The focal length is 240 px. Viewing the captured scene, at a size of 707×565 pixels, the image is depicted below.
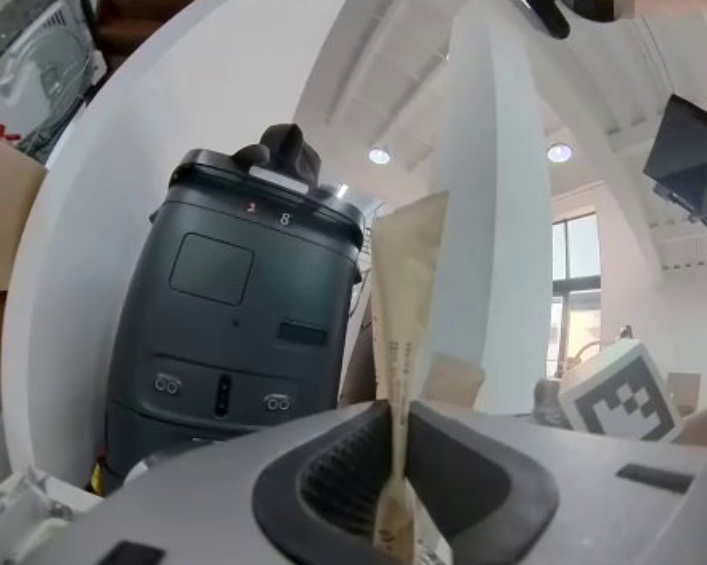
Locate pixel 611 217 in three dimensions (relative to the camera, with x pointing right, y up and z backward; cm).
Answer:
(531.2, 145.4, -325.4)

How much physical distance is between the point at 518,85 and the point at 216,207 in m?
0.82

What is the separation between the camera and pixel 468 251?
0.39 meters

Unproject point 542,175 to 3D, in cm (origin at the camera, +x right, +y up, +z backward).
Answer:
(42.4, 25.5, -42.6)

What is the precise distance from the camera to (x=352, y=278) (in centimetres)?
66.6

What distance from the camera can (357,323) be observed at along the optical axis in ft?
3.38

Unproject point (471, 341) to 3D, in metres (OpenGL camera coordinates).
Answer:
(0.179, -0.091, -0.334)

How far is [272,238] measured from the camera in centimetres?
53.4

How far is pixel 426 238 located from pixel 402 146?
22.442 ft

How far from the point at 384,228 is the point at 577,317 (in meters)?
6.20

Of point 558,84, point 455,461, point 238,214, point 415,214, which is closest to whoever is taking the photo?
point 455,461

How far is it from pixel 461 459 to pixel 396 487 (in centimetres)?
5.0

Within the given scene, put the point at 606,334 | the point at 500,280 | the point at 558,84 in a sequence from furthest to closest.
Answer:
the point at 606,334
the point at 558,84
the point at 500,280

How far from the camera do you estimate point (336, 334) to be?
0.60 metres

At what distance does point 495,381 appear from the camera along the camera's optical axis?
310 mm

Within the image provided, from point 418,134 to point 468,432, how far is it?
21.670 ft

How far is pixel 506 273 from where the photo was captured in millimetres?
341

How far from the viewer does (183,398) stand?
42.9cm

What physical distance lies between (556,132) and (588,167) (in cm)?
127.5

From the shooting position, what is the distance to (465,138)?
0.48 meters

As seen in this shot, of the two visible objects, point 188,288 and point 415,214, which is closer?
point 415,214

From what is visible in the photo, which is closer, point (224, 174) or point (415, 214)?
point (415, 214)
